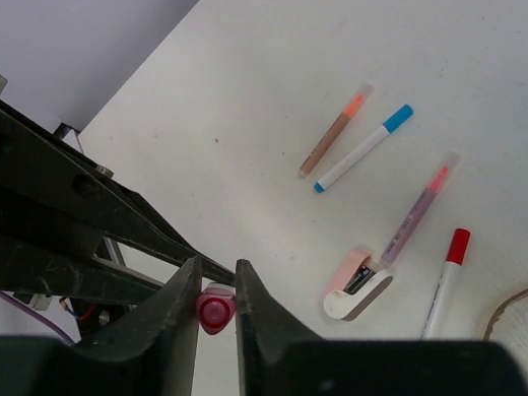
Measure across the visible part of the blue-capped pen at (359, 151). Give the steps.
Actual size: about 12.2 cm
Endpoints: (316, 189), (410, 108)
Size in the image = sqrt((410 - 316)^2 + (189 - 108)^2) = 124 px
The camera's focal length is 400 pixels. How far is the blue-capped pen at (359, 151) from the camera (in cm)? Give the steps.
Distance from the camera = focal length * actual size / size in the image = 400 * 12.2 / 124 = 39.4 cm
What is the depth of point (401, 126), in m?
0.399
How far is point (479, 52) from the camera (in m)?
0.377
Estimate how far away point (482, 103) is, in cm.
36.4
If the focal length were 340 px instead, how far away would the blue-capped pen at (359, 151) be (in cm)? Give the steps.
Distance from the camera = focal length * actual size / size in the image = 340 * 12.2 / 124 = 33.5 cm
